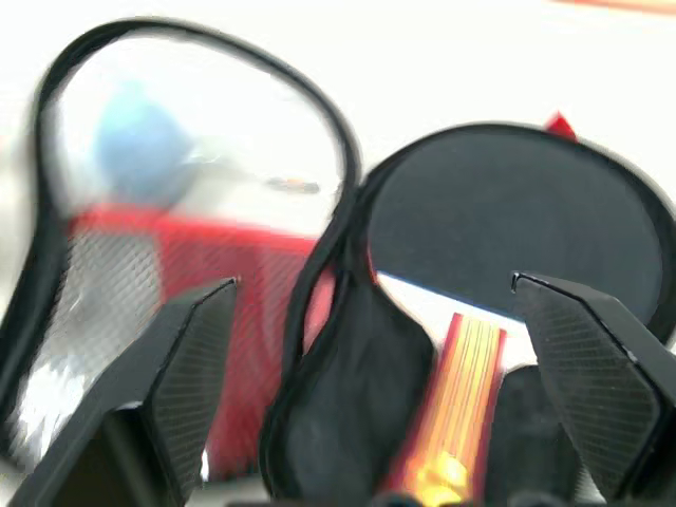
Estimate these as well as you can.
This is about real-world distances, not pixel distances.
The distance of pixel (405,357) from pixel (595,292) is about 133 mm.
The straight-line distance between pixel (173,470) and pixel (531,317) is 82 mm.
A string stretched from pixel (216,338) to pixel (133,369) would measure 23 mm.
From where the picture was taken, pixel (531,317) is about 98 mm away.
